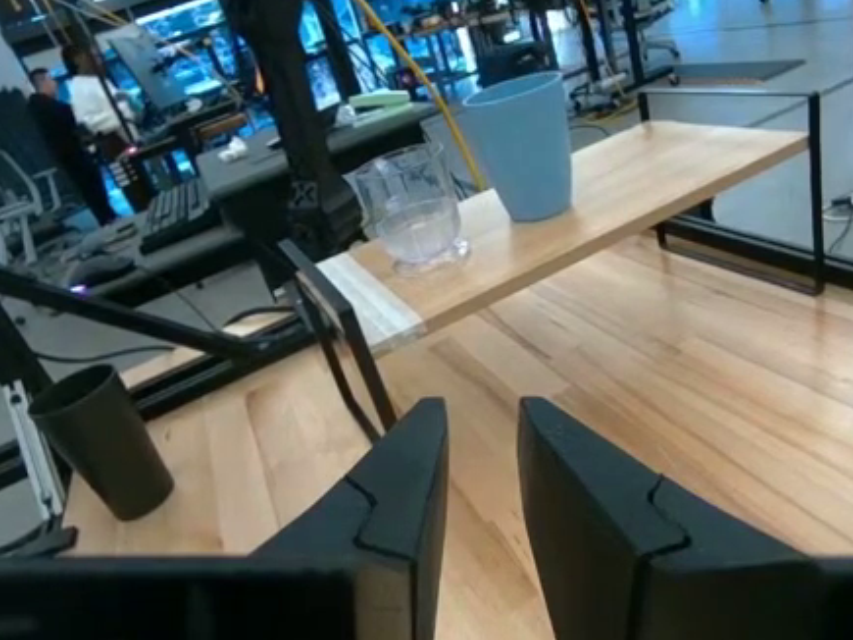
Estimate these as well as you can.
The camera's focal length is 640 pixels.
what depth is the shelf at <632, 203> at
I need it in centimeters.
49.7 cm
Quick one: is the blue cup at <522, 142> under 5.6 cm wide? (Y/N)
N
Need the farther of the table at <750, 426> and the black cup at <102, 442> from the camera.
the black cup
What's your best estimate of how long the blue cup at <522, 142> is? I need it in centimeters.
11.7 cm
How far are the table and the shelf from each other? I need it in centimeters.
18.7 cm
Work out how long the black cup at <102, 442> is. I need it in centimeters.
14.3 cm
